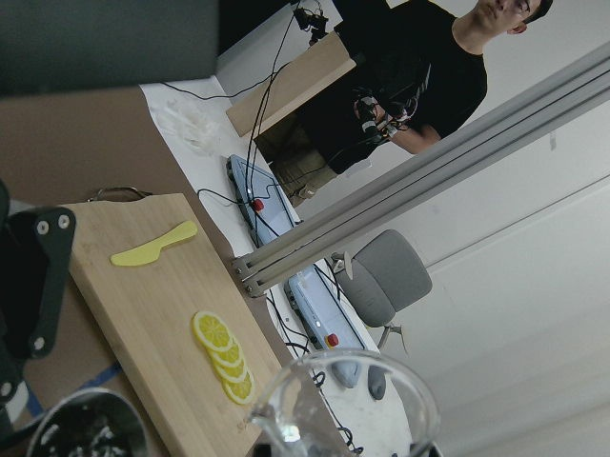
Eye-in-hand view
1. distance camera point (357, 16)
118.5 cm
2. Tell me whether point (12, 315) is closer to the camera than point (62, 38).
No
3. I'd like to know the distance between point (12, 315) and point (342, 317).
107.6 cm
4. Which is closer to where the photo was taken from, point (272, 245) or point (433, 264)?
Point (272, 245)
